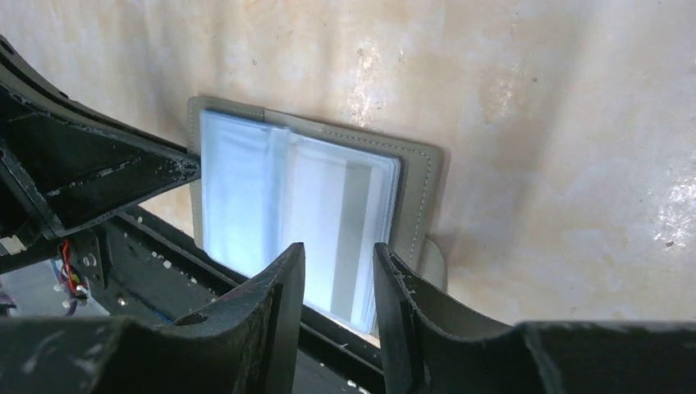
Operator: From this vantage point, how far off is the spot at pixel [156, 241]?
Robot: Around 31.3 cm.
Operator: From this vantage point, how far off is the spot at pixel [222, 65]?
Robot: Around 20.3 cm.
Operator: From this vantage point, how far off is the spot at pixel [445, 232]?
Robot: Around 15.7 cm.
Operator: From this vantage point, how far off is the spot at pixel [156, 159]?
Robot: Around 20.8 cm.
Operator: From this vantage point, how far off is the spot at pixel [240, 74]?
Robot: Around 19.7 cm.
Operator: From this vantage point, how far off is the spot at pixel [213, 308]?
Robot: Around 8.1 cm.
